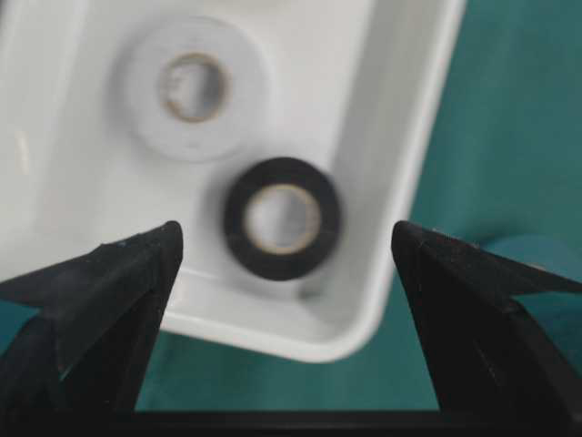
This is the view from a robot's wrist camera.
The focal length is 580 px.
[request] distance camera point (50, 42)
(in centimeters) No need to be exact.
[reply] 31 centimeters
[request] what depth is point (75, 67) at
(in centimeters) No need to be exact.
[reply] 32 centimeters
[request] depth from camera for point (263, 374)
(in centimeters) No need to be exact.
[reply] 33 centimeters
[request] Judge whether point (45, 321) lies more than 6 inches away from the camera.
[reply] No
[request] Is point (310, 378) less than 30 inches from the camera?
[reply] Yes
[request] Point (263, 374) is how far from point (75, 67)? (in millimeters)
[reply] 202 millimeters
